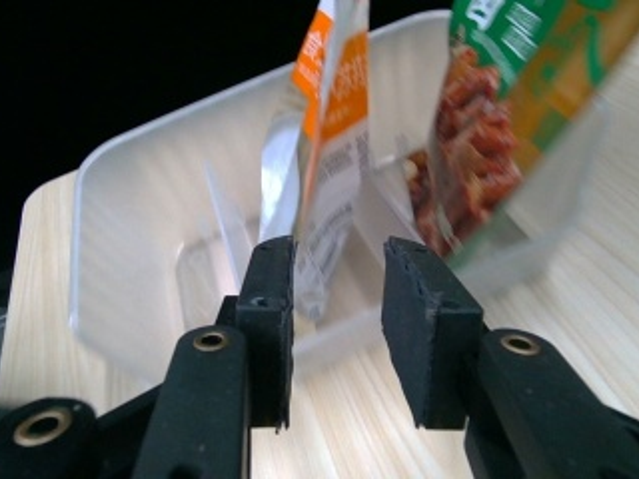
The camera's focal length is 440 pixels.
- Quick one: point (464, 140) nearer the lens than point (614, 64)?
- no
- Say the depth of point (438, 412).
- 7.7 centimetres
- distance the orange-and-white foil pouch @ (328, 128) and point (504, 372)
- 14.6 centimetres
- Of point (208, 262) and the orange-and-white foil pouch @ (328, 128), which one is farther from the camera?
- point (208, 262)
